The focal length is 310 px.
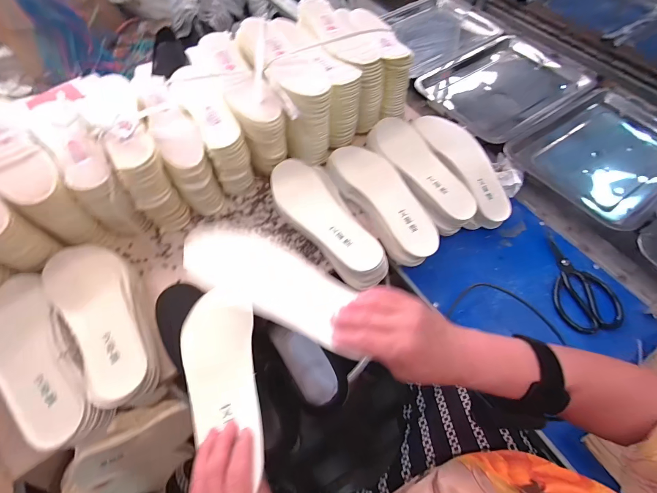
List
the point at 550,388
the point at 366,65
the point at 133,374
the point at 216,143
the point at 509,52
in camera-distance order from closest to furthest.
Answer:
the point at 550,388 < the point at 133,374 < the point at 216,143 < the point at 366,65 < the point at 509,52

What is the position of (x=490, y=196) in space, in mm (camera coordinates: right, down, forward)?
(299, -92, 569)

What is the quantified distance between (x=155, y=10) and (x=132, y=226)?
229.2 centimetres

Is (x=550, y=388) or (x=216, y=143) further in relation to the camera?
(x=216, y=143)

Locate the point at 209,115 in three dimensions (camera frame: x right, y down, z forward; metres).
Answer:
(-0.200, -0.221, 0.518)

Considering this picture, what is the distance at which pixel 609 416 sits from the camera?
0.281 meters

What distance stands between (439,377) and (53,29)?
2185 millimetres

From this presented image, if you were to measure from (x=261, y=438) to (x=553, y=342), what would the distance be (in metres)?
0.438

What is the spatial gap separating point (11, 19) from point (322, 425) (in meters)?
2.185

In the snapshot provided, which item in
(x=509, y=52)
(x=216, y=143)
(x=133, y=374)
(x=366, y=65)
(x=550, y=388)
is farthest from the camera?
(x=509, y=52)

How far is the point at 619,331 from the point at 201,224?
0.726m

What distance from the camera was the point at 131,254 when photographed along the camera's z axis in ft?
1.723

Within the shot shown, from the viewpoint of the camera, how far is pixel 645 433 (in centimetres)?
26.5

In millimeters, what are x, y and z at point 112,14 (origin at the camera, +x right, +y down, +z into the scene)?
(-1250, -1343, 1785)

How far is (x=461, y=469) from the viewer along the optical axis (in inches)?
10.58

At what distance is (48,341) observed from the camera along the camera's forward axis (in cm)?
40.0

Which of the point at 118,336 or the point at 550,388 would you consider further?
the point at 118,336

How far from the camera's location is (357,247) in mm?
474

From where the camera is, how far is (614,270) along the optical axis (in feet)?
1.860

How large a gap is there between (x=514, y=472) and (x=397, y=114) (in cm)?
63.8

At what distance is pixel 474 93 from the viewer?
759 mm

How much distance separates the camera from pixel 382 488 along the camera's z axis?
430 millimetres

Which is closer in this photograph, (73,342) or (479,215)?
(73,342)
